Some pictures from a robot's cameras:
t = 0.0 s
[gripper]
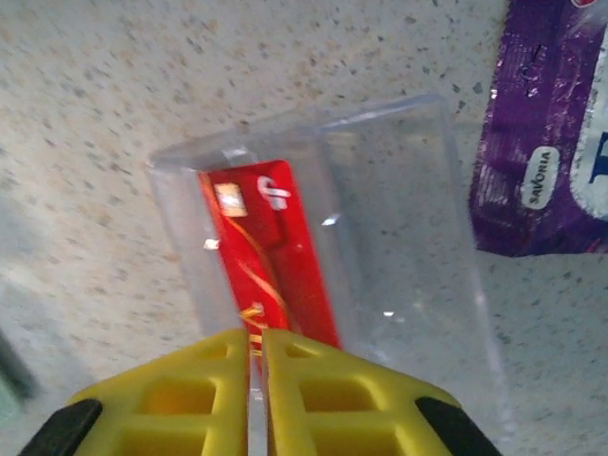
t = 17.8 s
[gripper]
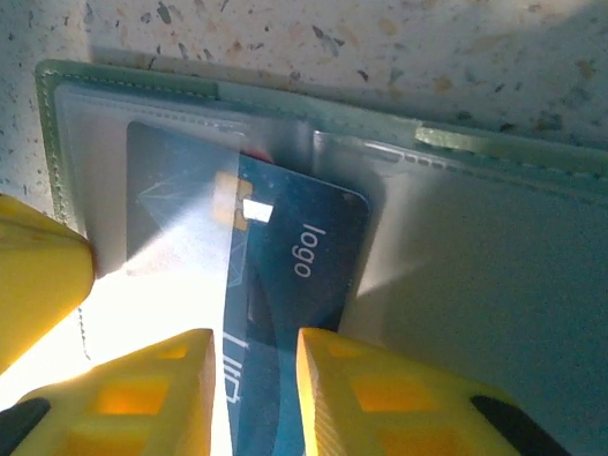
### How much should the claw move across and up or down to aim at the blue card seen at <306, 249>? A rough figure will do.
Move the gripper 1 cm right and 2 cm up.

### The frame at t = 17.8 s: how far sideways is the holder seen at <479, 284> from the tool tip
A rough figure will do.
Probably 4 cm right.

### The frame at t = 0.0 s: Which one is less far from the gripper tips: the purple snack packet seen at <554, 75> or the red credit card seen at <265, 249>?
It would be the red credit card.

